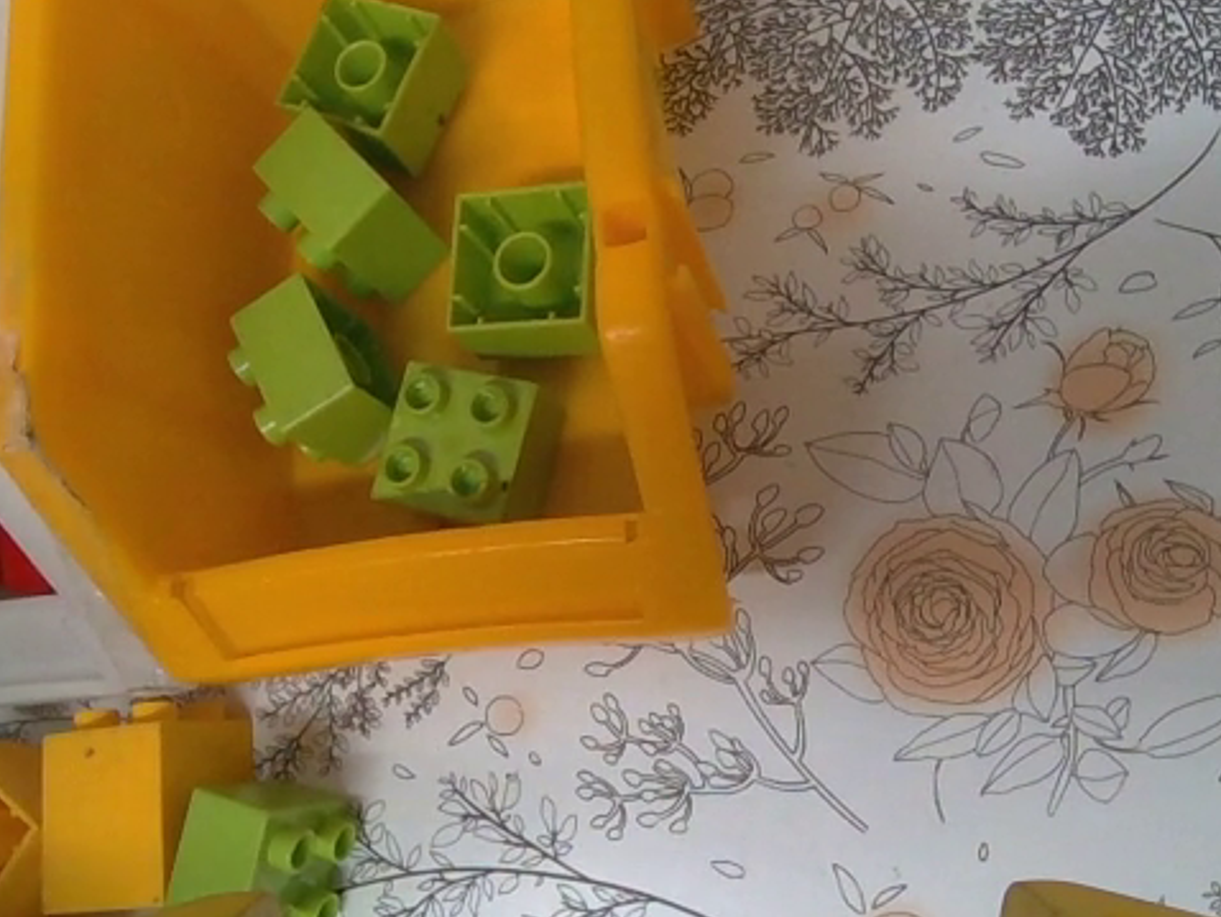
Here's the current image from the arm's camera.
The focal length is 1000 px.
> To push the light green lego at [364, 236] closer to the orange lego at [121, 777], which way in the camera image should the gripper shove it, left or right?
left
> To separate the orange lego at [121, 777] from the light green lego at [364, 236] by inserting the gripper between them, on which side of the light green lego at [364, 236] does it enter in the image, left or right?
left
